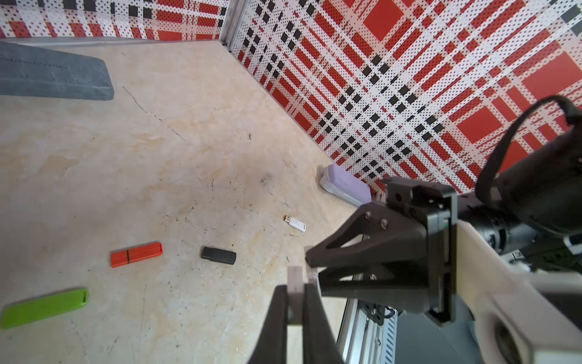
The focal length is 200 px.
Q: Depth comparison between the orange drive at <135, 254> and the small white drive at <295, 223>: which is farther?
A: small white drive
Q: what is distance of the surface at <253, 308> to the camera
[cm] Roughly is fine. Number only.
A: 33
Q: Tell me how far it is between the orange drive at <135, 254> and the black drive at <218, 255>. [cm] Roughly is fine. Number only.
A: 11
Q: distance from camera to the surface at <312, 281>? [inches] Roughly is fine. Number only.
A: 6
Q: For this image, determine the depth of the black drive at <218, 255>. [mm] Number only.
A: 331
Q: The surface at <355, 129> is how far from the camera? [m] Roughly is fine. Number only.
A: 0.68
